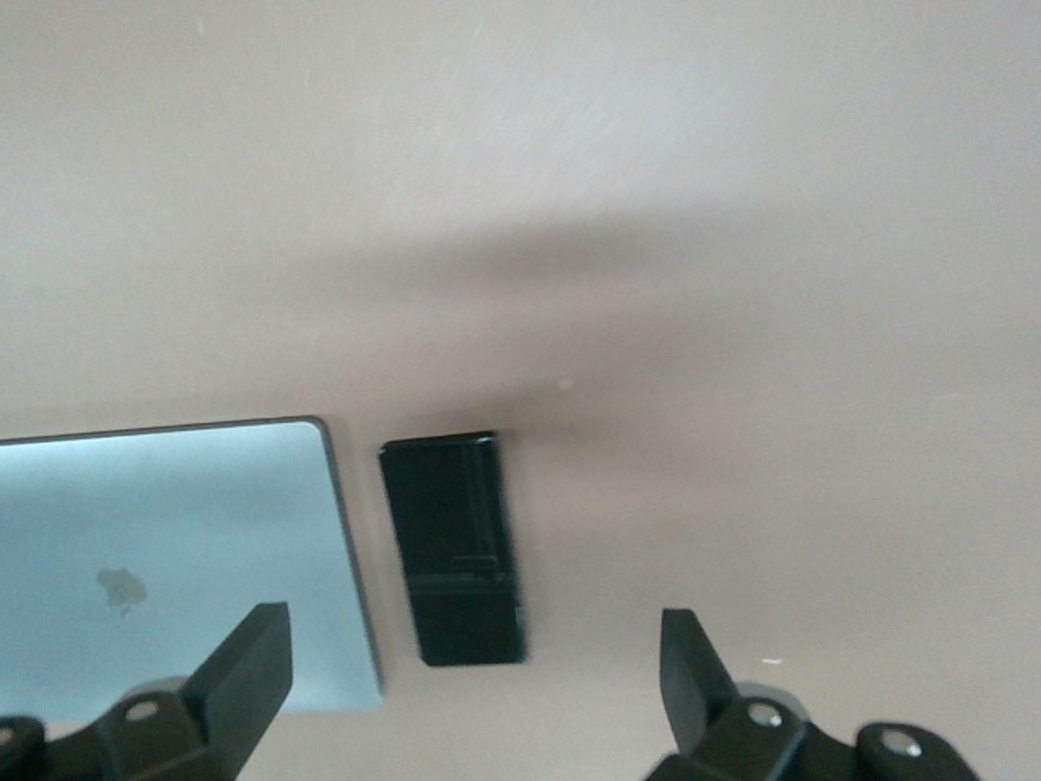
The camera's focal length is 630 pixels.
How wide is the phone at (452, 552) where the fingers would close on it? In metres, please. Best guess: 0.07 m.
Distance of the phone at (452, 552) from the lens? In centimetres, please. Estimated at 39 cm.
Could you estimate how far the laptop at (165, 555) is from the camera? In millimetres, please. Somewhere near 400 mm.
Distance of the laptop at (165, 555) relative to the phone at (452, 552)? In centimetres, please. The distance is about 19 cm.
